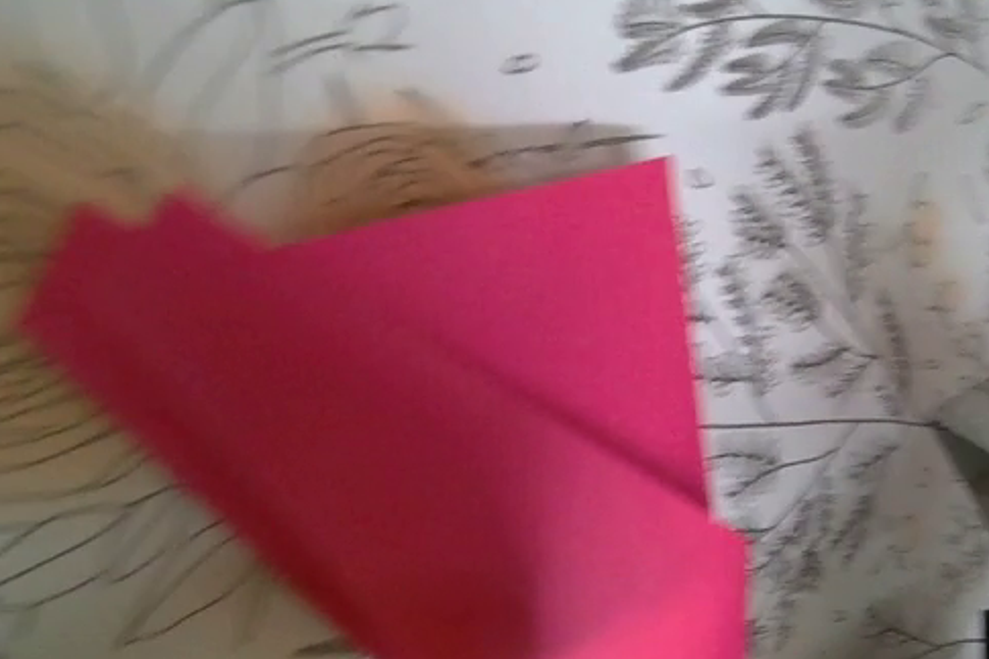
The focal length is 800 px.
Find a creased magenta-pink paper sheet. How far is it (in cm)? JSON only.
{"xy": [435, 409], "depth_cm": 9.8}
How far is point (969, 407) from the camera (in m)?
0.137
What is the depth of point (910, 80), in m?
0.158
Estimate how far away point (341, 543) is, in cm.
9.6
